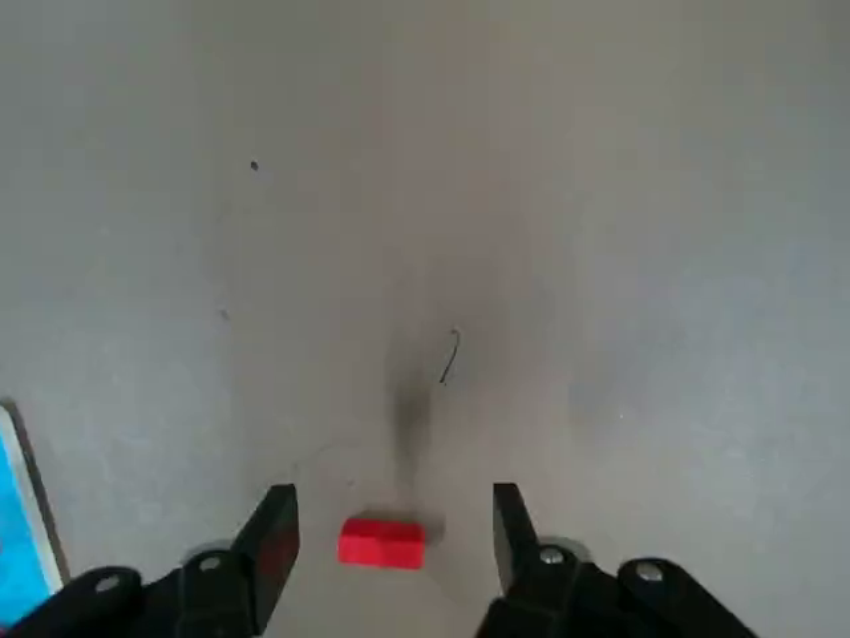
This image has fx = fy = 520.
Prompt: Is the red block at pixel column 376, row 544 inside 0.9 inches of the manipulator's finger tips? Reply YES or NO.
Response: NO

